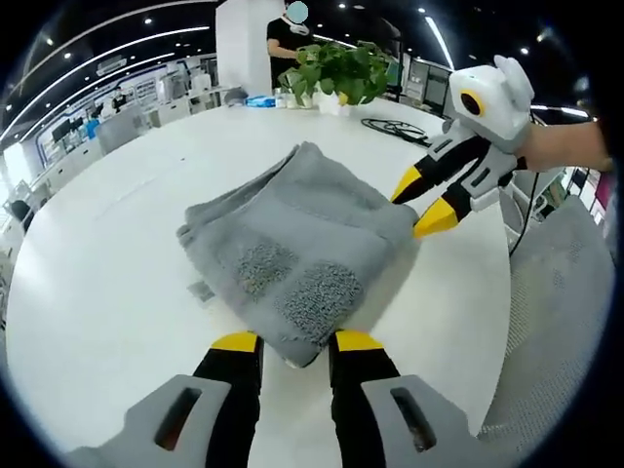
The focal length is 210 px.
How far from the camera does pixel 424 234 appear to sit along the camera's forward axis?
16.8 centimetres

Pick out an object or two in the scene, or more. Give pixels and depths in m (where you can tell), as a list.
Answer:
- white table (107, 283)
- person (285, 39)
- grey mesh chair (565, 312)
- coiled black cable (395, 127)
- grey towel (292, 244): 0.146 m
- potted green plant (341, 70): 0.470 m

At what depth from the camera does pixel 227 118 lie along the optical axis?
1.978 feet

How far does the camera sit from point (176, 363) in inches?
4.44

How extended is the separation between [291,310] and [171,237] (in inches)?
7.05

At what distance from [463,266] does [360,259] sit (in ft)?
0.51

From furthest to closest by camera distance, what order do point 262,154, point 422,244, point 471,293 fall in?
point 262,154
point 422,244
point 471,293

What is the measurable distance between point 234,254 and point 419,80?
6.86 metres

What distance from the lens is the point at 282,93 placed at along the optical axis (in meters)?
0.64

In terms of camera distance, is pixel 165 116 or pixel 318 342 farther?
pixel 165 116

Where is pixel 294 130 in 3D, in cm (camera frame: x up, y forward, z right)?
(26.7, 46.9, -2.3)

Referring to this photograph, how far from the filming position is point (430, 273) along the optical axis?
0.18m

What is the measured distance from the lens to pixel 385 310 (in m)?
0.15

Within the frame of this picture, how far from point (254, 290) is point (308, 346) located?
0.05 metres

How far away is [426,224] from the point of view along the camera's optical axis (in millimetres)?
163

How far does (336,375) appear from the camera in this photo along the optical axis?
0.230 ft

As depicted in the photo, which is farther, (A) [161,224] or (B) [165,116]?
(B) [165,116]

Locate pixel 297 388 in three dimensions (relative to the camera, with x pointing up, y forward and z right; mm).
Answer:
(-101, 111, -4)
